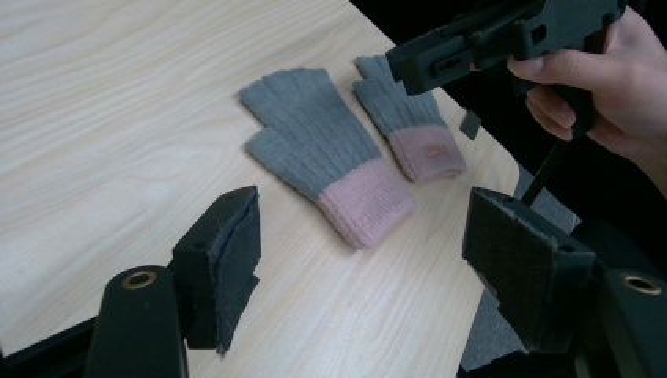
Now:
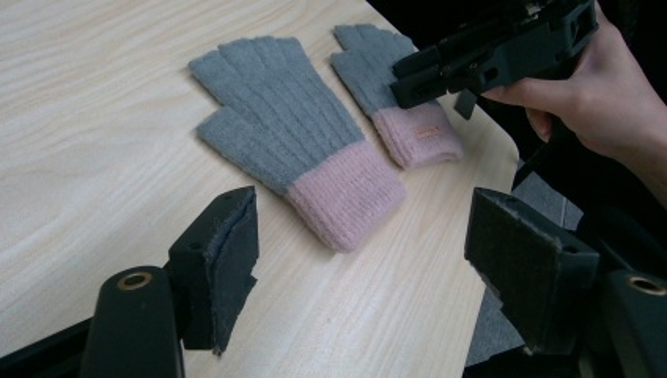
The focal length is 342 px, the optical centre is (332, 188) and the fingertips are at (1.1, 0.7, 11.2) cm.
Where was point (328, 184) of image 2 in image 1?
[351, 193]
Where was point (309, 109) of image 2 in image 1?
[335, 129]
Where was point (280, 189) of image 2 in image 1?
[313, 196]
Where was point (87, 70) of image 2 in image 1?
[162, 96]
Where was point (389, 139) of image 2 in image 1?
[402, 156]
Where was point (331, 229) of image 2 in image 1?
[353, 229]
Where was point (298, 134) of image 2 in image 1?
[326, 151]
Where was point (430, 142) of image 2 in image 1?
[437, 159]
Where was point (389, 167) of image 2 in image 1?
[402, 180]
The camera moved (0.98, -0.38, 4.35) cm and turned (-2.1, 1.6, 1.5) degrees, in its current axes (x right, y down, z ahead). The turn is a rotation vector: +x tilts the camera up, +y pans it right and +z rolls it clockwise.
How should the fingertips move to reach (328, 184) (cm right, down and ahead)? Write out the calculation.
Match in image 1: (351, 193)
Lens distortion: small, but the point shifts too little to triangulate reliably
Depth ~ 20.8 cm
Right of the camera = (x - centre x) * depth / focal length = (328 - 332) * 20.8 / 342 = -0.2 cm
Down from the camera = (y - centre y) * depth / focal length = (184 - 188) * 20.8 / 342 = -0.2 cm
Offset = (right, down, depth) - fingertips = (-0.2, -0.2, 20.8) - (1.1, 0.7, 11.2) = (-1.3, -0.9, 9.6) cm
Between the fingers? no
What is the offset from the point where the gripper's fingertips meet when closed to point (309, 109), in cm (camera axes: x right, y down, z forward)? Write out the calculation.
Match in image 1: (335, 129)
Lens distortion: small
With the camera's turn undone = (335, 129) rotated by (2.1, -1.6, -1.5) degrees = (324, 116)
Disparity in x = 324 - 309 = 15 px
Pixels from centre = 324 - 332 = -8 px
Depth = (focal length * move right - pixels from centre * move ahead) / disparity = (342 * 0.98 - (-8) * 4.35) / 15 = (335.16 - (-34.8)) / 15 = 369.96 / 15 = 24.7 cm
Right of the camera = (x - centre x) * depth / focal length = (309 - 332) * 24.7 / 342 = -1.7 cm
Down from the camera = (y - centre y) * depth / focal length = (109 - 188) * 24.7 / 342 = -5.7 cm
Offset = (right, down, depth) - fingertips = (-1.7, -5.7, 24.7) - (1.1, 0.7, 11.2) = (-2.8, -6.4, 13.5) cm
Between the fingers? no
